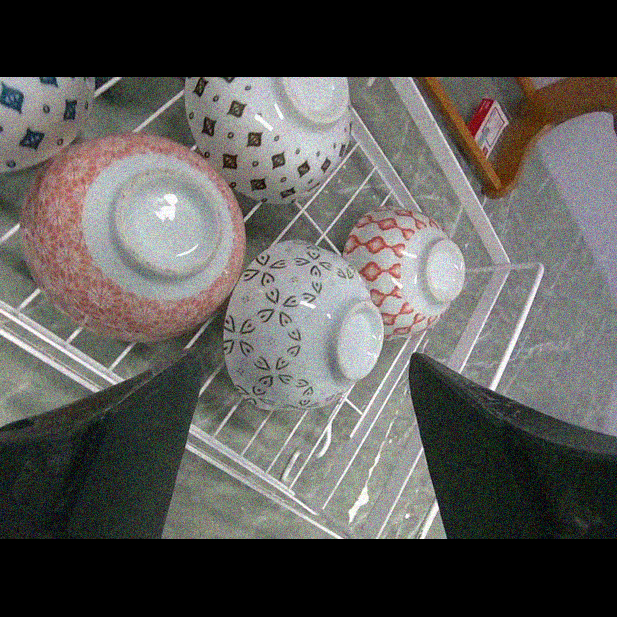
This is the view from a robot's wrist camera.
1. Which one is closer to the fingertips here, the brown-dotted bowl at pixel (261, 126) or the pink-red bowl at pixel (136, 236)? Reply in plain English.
The closer one is the pink-red bowl.
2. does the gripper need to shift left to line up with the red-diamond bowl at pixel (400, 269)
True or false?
False.
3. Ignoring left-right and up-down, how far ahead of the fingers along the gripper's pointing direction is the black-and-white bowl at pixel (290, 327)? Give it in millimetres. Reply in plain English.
The black-and-white bowl at pixel (290, 327): 43 mm.
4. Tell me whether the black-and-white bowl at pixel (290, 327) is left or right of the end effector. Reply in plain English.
Confirmed: left.
